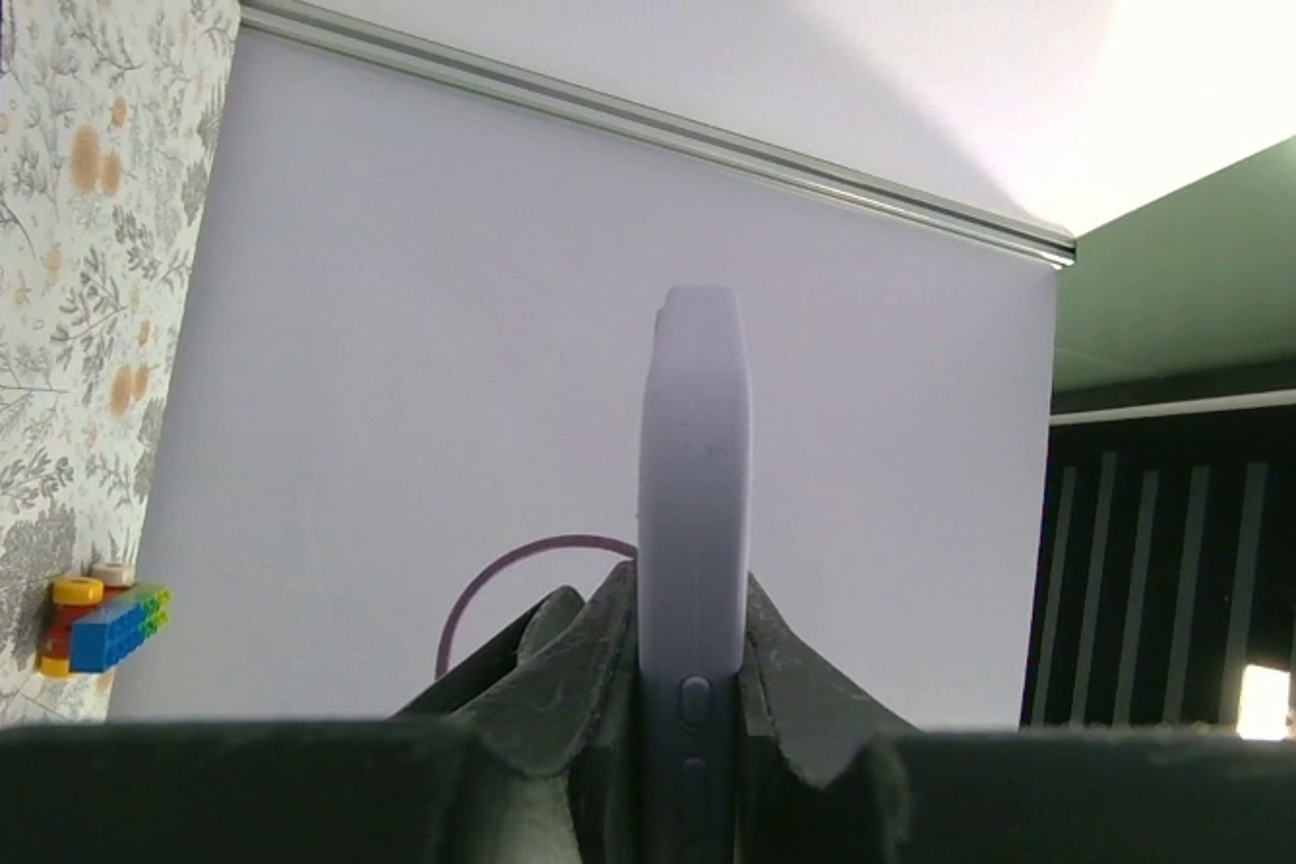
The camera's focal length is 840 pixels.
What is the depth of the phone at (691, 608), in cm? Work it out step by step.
Physical size ≈ 1.2 cm
Opposite edges: (639, 607), (745, 610)
Size in the image = √((745 - 639)² + (610 - 607)²) = 106 px
Distance from the camera = focal length × physical size / size in the image = 840 × 1.2 / 106 = 9.5 cm
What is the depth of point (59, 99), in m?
0.444
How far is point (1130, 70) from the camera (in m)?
0.700
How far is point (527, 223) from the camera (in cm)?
84.2
